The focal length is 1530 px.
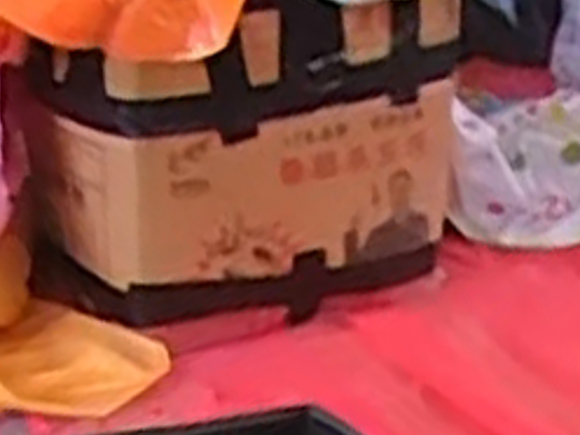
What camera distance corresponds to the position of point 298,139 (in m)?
1.669

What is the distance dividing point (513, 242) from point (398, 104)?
315 mm

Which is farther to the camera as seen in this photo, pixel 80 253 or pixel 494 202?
pixel 494 202

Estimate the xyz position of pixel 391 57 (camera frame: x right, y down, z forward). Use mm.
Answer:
(113, -178, 1726)

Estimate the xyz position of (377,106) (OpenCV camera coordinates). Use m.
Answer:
(0.097, -0.124, 1.728)

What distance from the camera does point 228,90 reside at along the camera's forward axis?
5.311 feet

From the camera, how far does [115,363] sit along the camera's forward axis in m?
1.561

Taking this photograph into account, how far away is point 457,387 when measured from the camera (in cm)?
160.7

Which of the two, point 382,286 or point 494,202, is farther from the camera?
point 494,202

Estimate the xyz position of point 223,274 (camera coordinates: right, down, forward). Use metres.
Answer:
(-0.073, 0.063, 1.676)

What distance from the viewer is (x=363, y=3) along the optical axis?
1.658 meters

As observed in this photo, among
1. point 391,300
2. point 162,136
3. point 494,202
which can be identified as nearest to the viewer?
point 162,136

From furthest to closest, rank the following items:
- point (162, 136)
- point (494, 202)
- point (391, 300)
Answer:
1. point (494, 202)
2. point (391, 300)
3. point (162, 136)

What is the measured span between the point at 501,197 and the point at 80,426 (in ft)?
2.275

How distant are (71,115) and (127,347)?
0.249 meters

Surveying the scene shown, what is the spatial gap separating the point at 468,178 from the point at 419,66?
253 mm

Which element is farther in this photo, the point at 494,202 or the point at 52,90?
the point at 494,202

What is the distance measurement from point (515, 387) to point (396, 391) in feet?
0.402

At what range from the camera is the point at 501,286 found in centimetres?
185.9

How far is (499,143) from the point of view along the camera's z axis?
204.1 centimetres

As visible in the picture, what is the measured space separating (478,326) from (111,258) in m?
0.429

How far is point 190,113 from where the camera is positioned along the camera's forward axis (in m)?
1.603

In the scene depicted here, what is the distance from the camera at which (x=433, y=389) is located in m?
1.588
